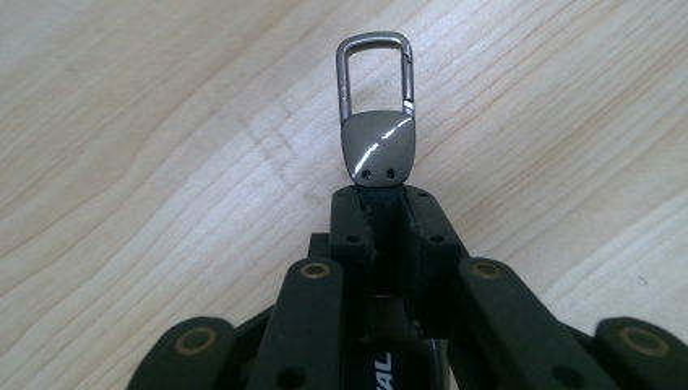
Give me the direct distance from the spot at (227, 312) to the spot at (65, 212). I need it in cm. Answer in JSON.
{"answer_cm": 7.5}
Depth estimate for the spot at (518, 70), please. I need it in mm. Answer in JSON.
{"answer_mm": 127}
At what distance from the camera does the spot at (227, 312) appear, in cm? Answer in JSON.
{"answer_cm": 13.5}
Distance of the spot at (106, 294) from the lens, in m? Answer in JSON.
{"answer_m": 0.136}
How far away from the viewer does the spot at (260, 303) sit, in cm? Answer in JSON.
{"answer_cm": 13.4}
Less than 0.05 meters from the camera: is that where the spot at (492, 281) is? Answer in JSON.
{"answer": false}
